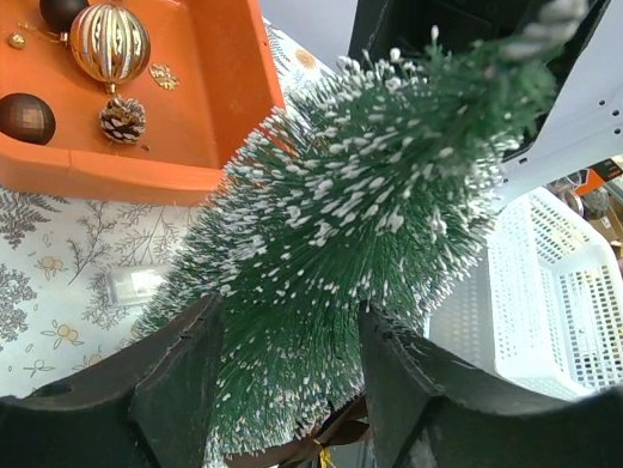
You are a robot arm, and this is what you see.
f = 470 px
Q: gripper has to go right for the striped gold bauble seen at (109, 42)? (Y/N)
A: N.
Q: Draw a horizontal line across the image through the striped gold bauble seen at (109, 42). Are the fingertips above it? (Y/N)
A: N.
